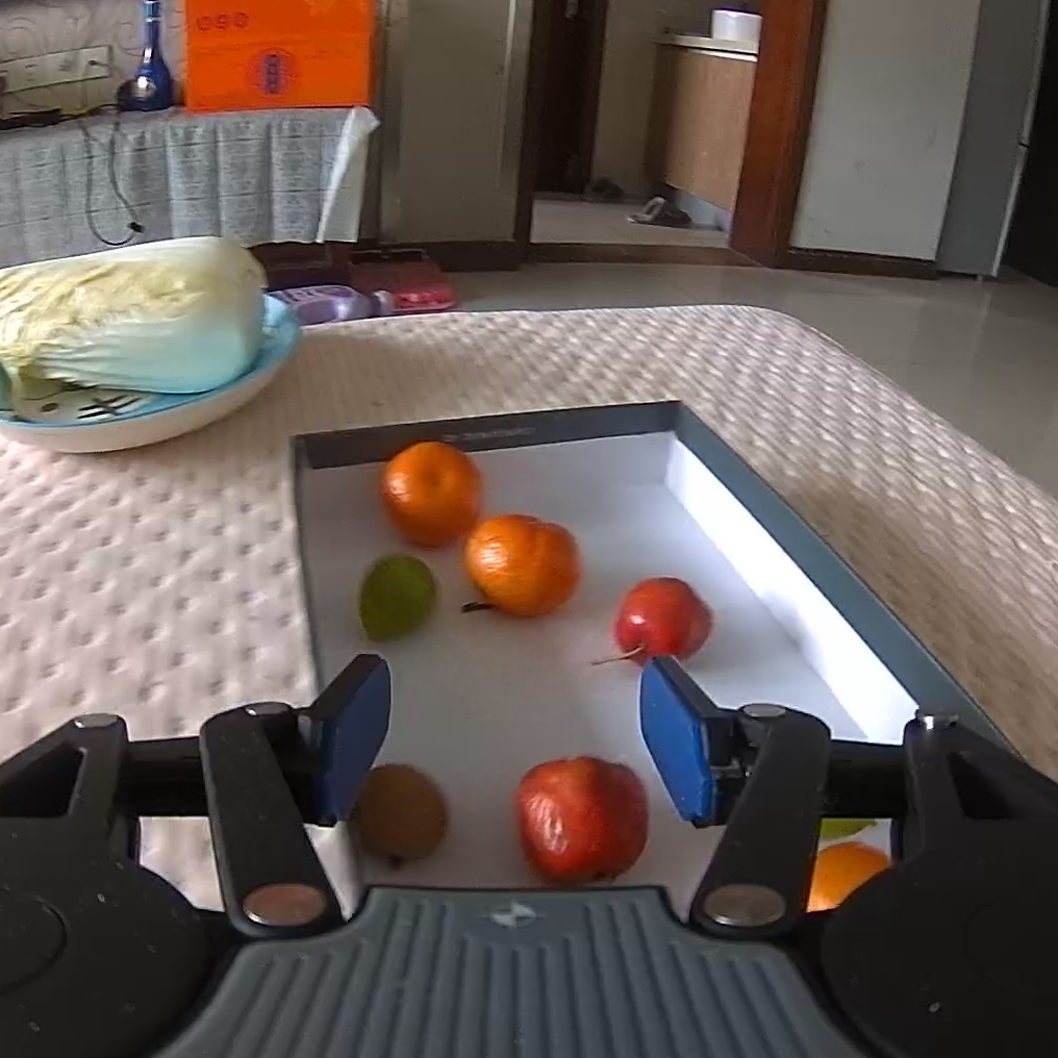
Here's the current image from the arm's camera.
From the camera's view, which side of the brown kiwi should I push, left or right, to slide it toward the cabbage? right
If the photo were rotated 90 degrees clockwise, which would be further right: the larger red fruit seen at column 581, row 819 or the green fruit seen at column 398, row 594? the green fruit
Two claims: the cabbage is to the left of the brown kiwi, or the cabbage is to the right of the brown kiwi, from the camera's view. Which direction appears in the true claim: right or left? left
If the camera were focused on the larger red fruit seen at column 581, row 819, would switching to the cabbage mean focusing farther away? yes
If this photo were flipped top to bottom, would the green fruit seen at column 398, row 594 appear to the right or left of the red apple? left
